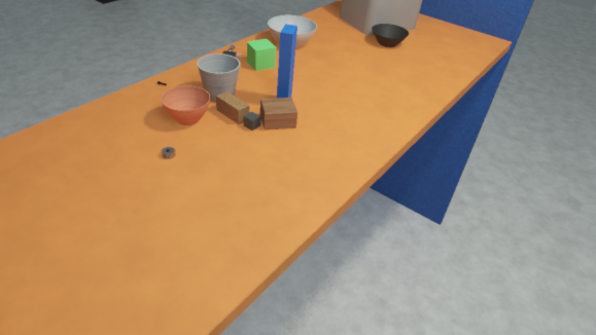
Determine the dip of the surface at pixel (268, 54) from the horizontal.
89 degrees
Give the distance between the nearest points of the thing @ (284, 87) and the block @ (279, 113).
20 mm
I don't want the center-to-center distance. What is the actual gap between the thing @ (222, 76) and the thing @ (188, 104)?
26 mm
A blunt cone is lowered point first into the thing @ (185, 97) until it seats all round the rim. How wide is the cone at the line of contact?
92 mm
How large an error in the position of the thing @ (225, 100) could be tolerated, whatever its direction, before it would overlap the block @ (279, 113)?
25 mm
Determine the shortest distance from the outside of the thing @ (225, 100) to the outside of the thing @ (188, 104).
22 mm
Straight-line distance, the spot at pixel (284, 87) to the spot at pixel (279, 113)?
84 mm
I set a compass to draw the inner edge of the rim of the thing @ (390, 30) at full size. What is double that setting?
102 mm
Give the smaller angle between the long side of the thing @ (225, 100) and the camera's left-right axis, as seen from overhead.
44 degrees
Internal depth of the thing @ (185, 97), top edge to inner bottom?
48 mm
